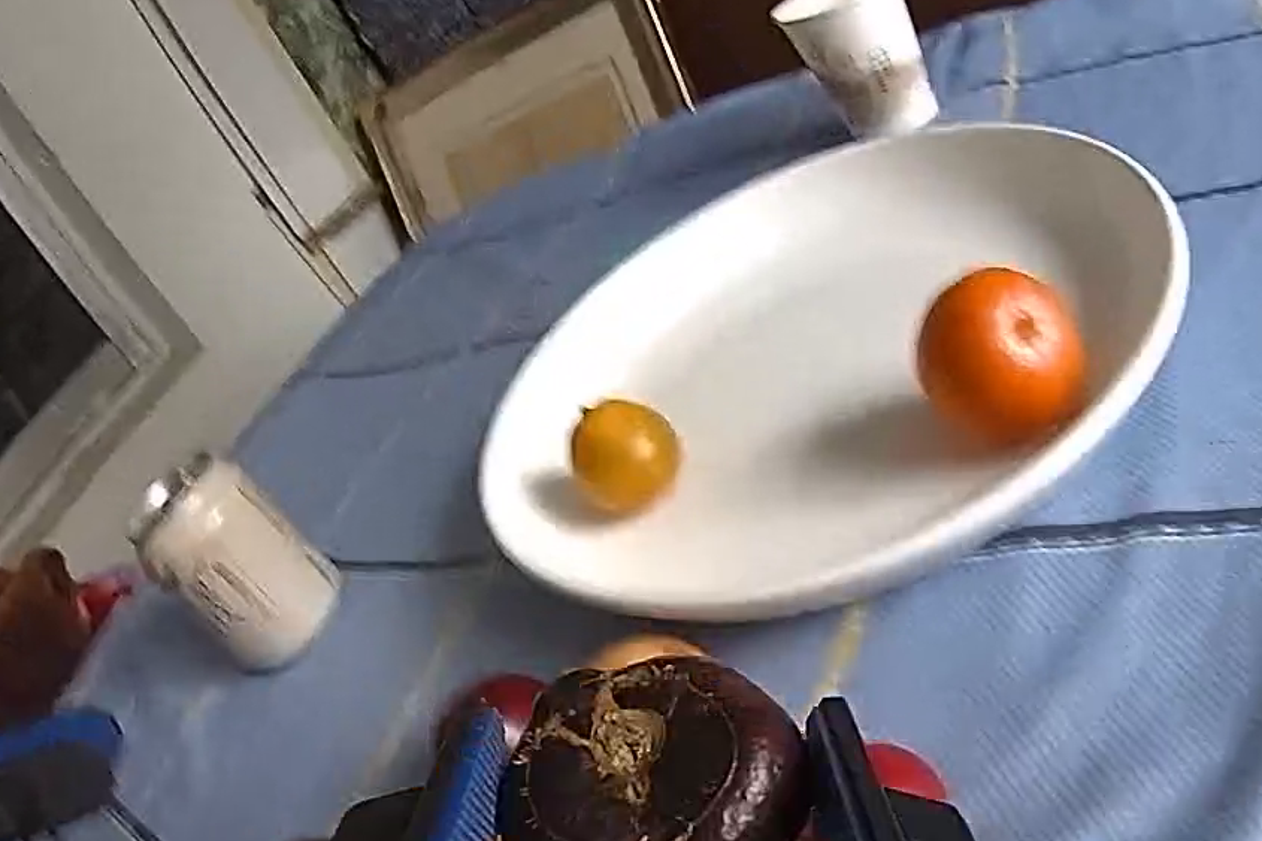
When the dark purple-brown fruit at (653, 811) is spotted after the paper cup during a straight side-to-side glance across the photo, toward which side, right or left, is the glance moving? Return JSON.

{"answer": "left"}

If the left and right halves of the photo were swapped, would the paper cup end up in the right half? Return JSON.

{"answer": "no"}

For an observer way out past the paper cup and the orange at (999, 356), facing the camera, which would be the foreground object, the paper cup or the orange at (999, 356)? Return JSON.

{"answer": "the paper cup"}

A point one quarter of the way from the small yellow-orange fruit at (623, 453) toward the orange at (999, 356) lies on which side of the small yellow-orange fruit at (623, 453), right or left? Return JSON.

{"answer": "right"}

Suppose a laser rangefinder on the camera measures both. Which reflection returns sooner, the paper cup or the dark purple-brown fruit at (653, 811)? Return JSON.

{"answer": "the dark purple-brown fruit"}

